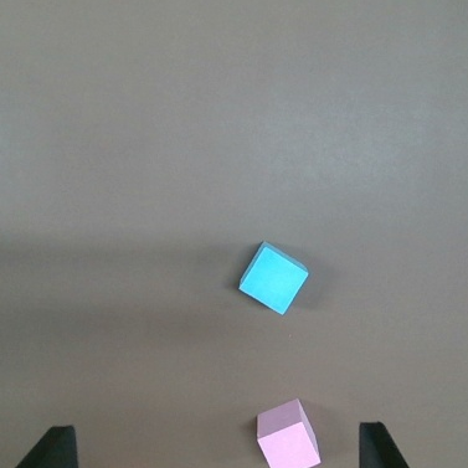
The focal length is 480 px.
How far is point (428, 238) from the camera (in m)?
0.606
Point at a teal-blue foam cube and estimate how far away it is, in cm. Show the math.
Location: (274, 277)
Edge pixels: (250, 264), (297, 292)
Size in pixels = √((297 − 250)² + (292 − 264)²) = 55 px
True size ≈ 6.3 cm
Depth = focal length × true size ÷ size in pixels = 480 × 6.3 ÷ 55 = 55.0 cm
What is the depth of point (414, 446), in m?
0.645
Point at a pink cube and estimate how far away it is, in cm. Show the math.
Location: (286, 436)
Edge pixels: (262, 449), (312, 429)
Size in pixels = √((312 − 262)² + (449 − 429)²) = 54 px
True size ≈ 6.5 cm
Depth = focal length × true size ÷ size in pixels = 480 × 6.5 ÷ 54 = 57.8 cm
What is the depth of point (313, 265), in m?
0.612
